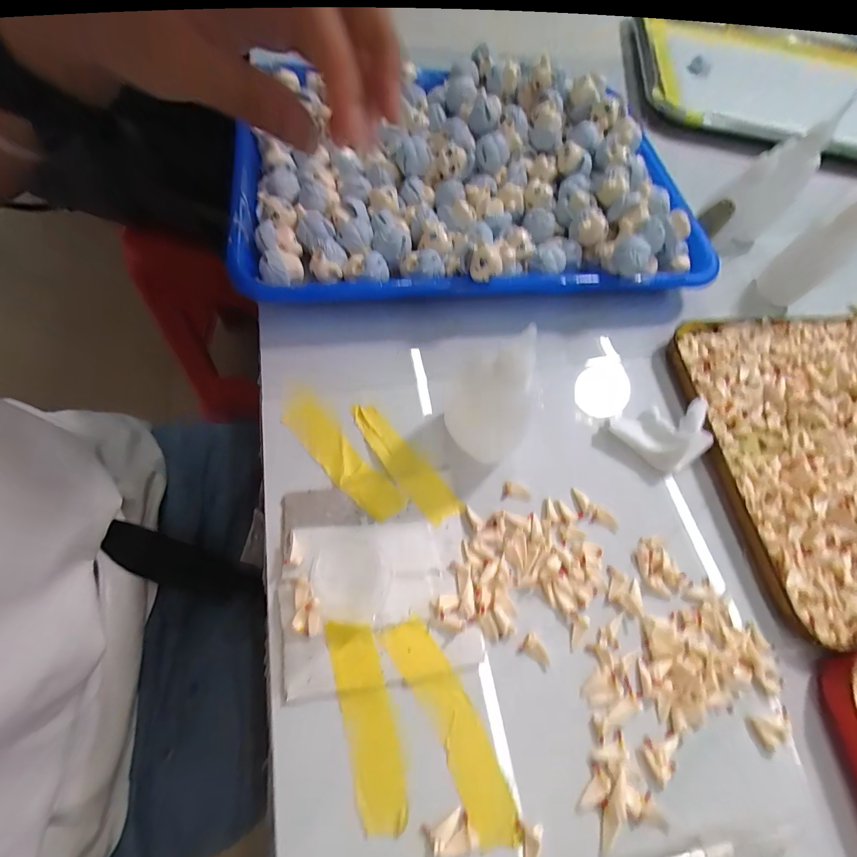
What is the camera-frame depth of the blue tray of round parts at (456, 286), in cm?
30.0
